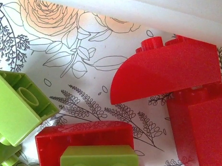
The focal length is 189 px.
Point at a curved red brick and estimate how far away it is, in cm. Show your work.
Pixel: (168, 67)
Opposite edges: (115, 74), (218, 52)
Size in pixels = sqrt((218 - 115)**2 + (74 - 52)**2) = 105 px
Real size ~ 4.3 cm
Distance from the camera = focal length * real size / size in pixels = 189 * 4.3 / 105 = 7.7 cm
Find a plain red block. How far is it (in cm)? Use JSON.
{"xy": [216, 135], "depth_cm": 8.0}
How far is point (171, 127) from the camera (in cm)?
11.2
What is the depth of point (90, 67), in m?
0.110
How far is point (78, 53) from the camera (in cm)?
11.0
